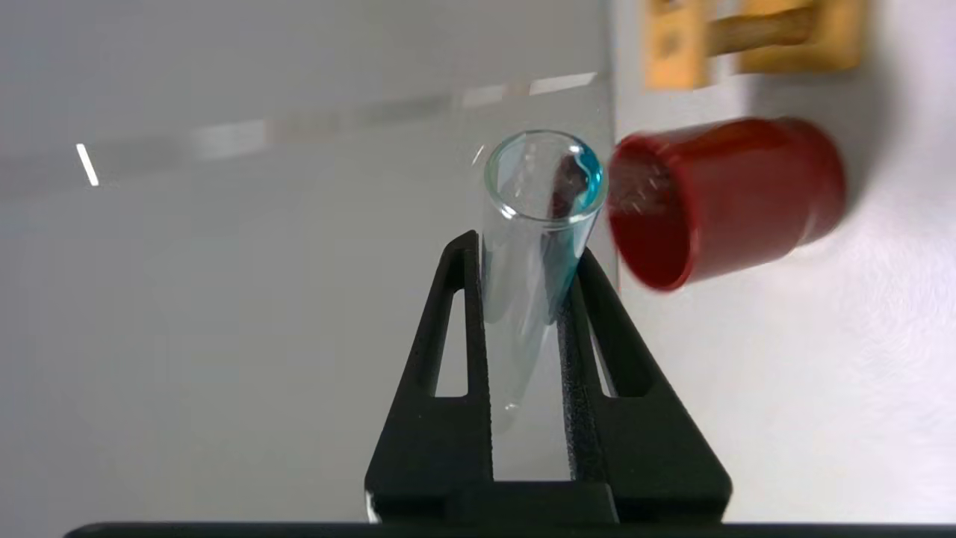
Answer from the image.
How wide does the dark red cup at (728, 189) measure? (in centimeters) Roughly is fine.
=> 7
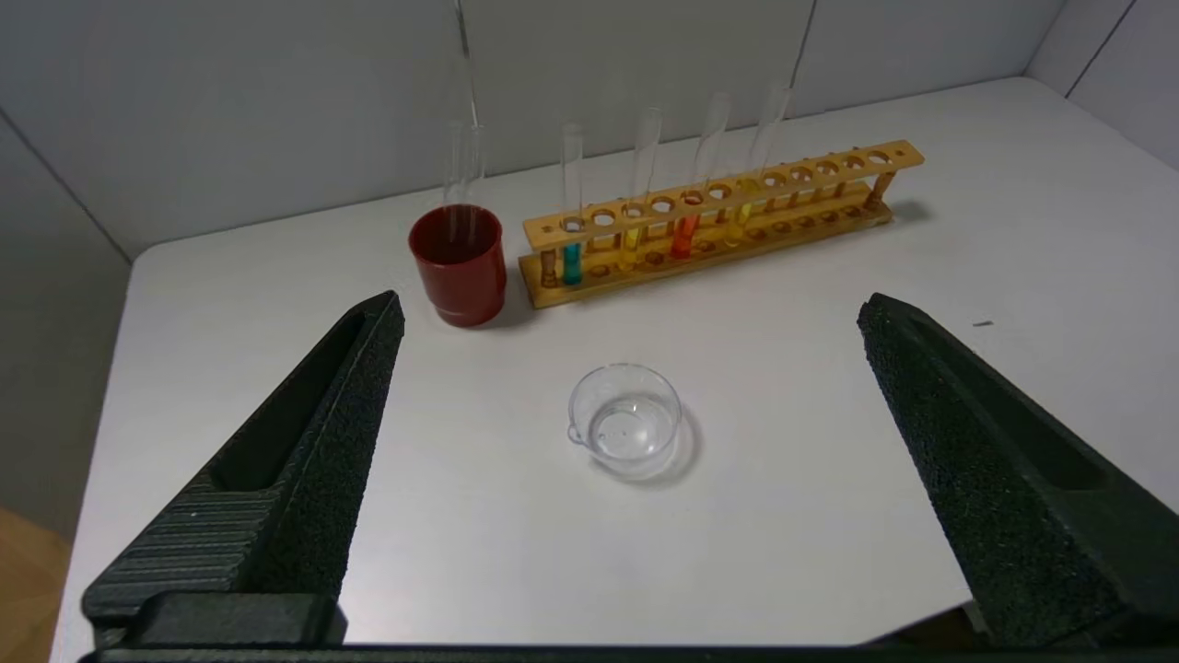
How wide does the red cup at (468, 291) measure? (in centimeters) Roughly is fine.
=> 7
